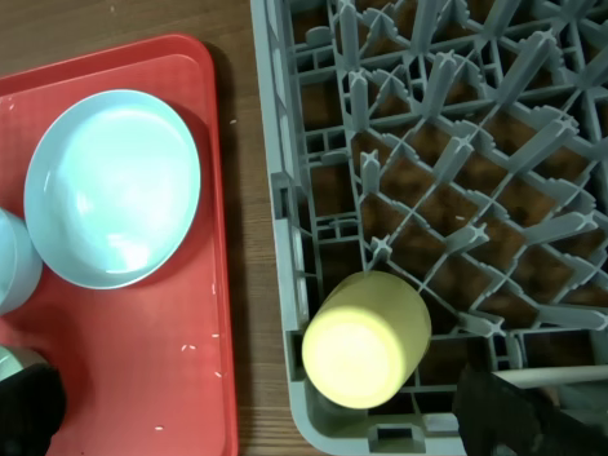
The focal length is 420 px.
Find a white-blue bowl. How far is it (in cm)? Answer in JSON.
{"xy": [112, 180], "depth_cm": 40.1}
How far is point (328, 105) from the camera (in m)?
0.353
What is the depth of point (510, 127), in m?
0.311
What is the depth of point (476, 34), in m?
0.316
